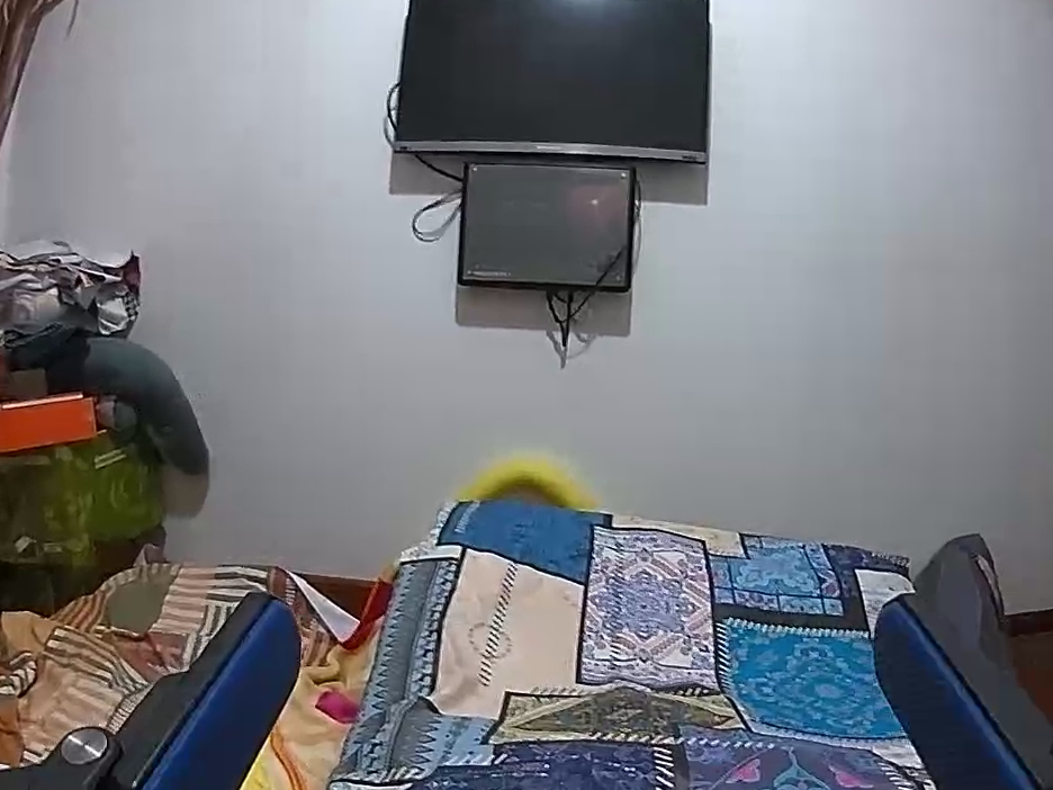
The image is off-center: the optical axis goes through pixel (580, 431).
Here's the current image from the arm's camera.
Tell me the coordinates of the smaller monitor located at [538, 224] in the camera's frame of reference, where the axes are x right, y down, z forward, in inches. (-4.5, -16.0, 60.4)
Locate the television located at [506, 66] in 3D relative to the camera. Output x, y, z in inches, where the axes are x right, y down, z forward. (-7.6, -30.9, 58.0)
